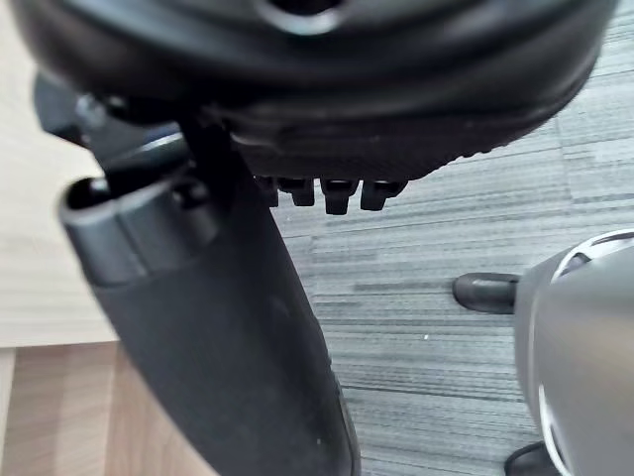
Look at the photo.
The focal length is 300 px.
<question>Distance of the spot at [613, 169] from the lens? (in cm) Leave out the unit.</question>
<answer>50.5</answer>
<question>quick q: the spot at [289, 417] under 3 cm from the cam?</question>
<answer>No</answer>
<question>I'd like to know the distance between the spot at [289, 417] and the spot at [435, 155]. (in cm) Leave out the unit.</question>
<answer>7.1</answer>
